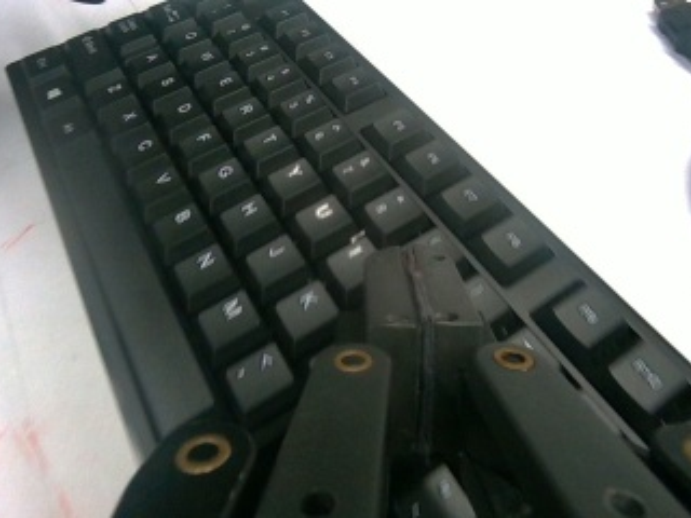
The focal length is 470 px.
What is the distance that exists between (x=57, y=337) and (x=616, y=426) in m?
0.162

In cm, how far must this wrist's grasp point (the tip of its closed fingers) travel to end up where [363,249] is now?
2.6

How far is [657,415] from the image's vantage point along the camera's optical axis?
0.346 ft

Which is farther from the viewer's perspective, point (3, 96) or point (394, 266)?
point (3, 96)

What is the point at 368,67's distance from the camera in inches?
7.10

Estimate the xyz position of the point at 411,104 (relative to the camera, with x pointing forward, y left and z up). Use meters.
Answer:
(0.168, -0.024, 0.056)

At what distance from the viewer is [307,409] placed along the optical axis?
61mm

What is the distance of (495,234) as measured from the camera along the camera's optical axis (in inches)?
5.25

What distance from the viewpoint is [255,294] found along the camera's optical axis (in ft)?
0.444

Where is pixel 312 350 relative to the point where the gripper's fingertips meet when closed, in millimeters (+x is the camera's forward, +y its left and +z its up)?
(11, 21, -18)

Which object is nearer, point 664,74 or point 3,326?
point 3,326

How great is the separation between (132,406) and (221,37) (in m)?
0.149

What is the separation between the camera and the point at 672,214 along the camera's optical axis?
161 millimetres

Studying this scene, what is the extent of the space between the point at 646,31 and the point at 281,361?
0.747 feet

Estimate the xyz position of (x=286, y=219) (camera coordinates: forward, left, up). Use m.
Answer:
(0.149, 0.018, 0.013)

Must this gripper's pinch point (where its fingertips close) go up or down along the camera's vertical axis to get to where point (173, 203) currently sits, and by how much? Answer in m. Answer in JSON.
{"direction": "up", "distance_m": 0.024}

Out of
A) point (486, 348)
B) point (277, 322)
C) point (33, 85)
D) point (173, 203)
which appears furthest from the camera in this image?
point (33, 85)

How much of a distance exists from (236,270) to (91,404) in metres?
0.057

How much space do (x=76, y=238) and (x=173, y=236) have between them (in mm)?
35

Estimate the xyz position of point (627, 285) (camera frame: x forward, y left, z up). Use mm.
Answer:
(148, -91, -9)

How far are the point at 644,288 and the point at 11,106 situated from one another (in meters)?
0.263

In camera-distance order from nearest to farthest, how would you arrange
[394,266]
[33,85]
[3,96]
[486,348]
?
[486,348], [394,266], [33,85], [3,96]

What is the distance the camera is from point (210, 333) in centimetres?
12.7

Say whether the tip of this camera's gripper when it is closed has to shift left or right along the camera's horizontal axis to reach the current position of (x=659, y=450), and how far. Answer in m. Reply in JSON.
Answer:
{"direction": "right", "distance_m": 0.025}

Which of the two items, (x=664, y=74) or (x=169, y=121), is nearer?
(x=169, y=121)

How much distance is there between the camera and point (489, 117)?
189 mm

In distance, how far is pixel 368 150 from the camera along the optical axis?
158 mm
